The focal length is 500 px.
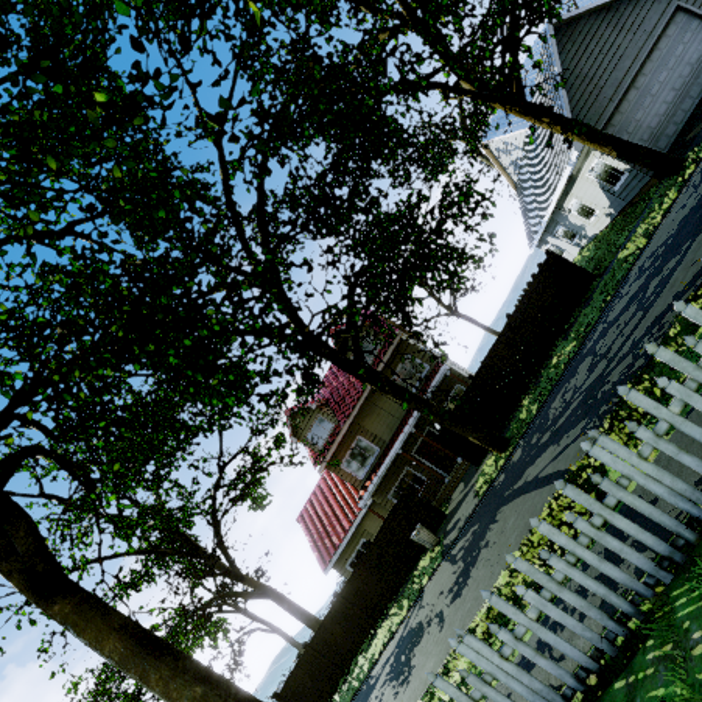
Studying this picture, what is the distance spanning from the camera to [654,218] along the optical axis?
14702mm

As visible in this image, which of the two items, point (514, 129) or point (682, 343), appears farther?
point (514, 129)

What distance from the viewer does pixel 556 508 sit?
7462 millimetres

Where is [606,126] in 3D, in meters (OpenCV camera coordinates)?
(9.58, -8.27, 18.48)

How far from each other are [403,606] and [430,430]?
996 centimetres

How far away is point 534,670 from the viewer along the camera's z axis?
15.8 ft

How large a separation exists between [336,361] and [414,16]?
11428 millimetres

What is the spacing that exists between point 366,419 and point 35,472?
1422 centimetres

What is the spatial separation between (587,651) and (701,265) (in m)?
6.82

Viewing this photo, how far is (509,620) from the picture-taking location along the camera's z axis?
21.1ft

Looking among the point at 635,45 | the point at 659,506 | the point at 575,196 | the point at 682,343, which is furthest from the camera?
the point at 575,196

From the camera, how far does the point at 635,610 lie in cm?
362

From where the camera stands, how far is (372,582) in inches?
811

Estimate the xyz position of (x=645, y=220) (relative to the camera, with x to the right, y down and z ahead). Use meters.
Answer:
(9.80, -4.27, 16.12)

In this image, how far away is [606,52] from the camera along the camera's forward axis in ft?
60.4

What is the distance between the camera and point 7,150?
6837 mm

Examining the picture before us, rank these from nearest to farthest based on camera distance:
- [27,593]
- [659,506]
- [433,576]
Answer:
[659,506] → [27,593] → [433,576]

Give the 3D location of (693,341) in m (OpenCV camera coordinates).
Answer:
(2.58, -0.06, 3.57)

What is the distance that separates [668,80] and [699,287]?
15.0 meters

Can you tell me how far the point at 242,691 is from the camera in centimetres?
780

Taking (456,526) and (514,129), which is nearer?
(456,526)

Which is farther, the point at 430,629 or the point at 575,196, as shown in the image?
the point at 575,196

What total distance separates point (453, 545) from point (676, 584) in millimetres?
12480
